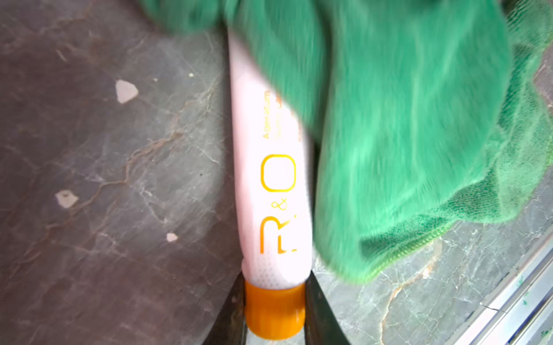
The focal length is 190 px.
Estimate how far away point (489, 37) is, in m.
0.095
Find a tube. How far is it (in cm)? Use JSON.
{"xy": [273, 156], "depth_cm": 7.7}
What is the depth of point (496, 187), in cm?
11.7
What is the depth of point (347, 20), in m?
0.076
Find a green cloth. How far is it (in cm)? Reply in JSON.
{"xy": [404, 80], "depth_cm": 8.6}
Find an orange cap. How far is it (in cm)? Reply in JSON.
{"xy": [275, 308], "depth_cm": 7.8}
